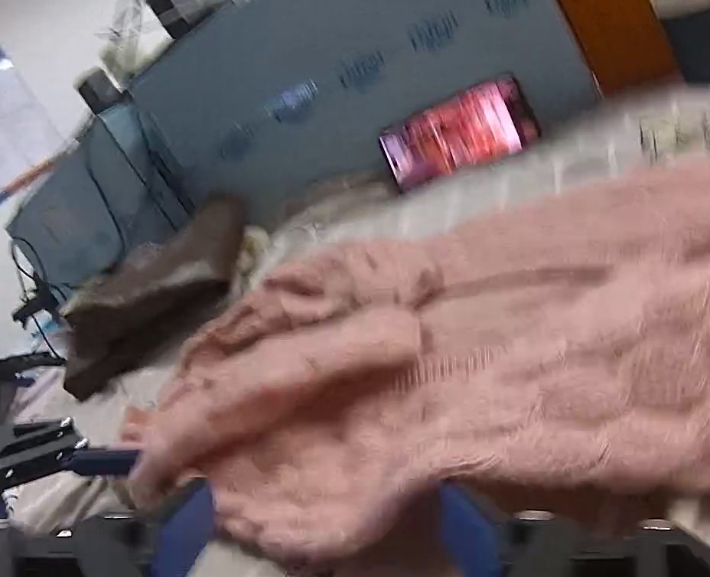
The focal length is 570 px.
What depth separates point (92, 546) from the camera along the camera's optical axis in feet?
0.25

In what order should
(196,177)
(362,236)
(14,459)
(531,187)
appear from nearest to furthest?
(14,459), (531,187), (362,236), (196,177)

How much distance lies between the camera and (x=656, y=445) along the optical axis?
0.14 metres

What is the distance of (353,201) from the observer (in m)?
0.60

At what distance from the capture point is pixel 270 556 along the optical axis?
233 mm

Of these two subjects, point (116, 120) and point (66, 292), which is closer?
point (116, 120)

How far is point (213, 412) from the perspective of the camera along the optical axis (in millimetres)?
248

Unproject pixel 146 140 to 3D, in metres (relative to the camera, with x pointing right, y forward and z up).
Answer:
(-0.278, 0.718, 0.205)

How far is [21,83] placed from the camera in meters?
2.59

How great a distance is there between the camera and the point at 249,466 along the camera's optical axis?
0.25m

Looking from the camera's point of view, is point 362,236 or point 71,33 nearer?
point 362,236

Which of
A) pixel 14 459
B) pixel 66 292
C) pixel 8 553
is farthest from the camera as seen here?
pixel 66 292

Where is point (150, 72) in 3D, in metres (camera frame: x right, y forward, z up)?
(-0.234, 0.604, 0.258)

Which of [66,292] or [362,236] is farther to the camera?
[66,292]

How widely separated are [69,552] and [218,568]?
0.20m

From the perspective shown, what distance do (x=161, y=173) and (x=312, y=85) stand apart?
10.62 inches

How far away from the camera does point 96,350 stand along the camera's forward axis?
53.2 cm

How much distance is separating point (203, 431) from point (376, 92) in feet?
1.41

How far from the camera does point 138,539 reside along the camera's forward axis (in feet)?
0.29

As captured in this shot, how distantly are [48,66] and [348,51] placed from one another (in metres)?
2.95

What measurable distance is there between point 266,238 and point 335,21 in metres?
0.25

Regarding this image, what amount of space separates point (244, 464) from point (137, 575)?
0.18 metres

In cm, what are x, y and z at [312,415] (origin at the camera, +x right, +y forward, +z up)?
(-1.9, 25.0, -5.6)
